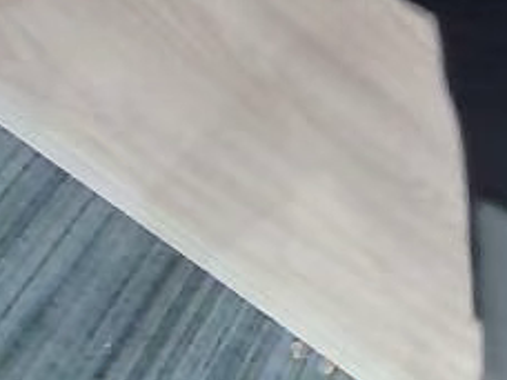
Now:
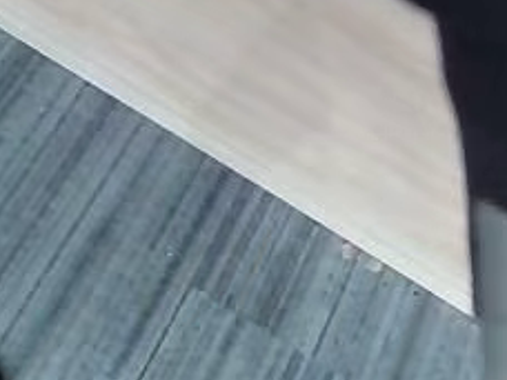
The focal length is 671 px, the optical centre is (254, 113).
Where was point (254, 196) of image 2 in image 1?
[204, 285]
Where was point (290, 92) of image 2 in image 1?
[248, 179]
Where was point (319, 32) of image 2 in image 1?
[283, 118]
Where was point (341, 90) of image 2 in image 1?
[302, 180]
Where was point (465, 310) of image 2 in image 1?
out of view
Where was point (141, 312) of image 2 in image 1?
out of view
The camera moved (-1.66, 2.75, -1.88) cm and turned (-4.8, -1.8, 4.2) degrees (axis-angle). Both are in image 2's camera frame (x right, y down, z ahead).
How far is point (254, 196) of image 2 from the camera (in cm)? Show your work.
In image 1: (204, 285)
Lens distortion: small
Without the rotation = (204, 285) rotated by (4.8, 1.8, -4.2) degrees = (236, 228)
Parallax in y = 228 − 196 = 32 px
Pixels from centre = 228 − 113 = 115 px
Depth = (focal length × move down − pixels from centre × move ahead) / parallax = (671 × 2.75 − 115 × (-1.88)) / 32 = (1845.25 − (-216.2)) / 32 = 2061.45 / 32 = 64.4 cm
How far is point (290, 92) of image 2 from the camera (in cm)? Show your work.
In image 1: (248, 179)
Lens distortion: small
Without the rotation = (248, 179) rotated by (4.8, 1.8, -4.2) degrees = (272, 122)
Parallax in y = 122 − 92 = 30 px
Pixels from centre = 122 − 113 = 9 px
Depth = (focal length × move down − pixels from centre × move ahead) / parallax = (671 × 2.75 − 9 × (-1.88)) / 30 = (1845.25 − (-16.92)) / 30 = 1862.17 / 30 = 62.1 cm
